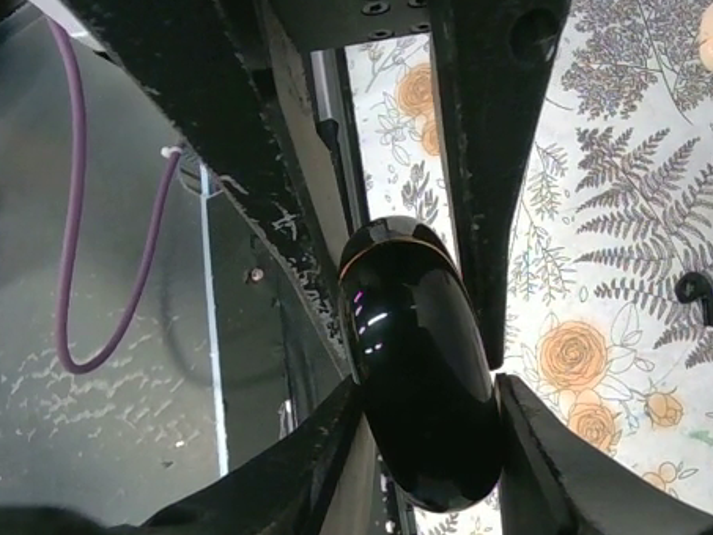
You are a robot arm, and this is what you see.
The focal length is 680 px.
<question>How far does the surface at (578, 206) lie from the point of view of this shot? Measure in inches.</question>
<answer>15.4 in</answer>
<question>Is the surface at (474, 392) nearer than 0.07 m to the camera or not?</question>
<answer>no</answer>
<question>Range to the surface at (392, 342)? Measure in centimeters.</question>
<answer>11.2 cm</answer>
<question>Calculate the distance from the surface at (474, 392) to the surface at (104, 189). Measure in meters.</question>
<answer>0.580 m</answer>
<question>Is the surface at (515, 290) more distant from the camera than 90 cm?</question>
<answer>no</answer>
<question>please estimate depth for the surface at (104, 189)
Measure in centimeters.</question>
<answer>63.6 cm</answer>
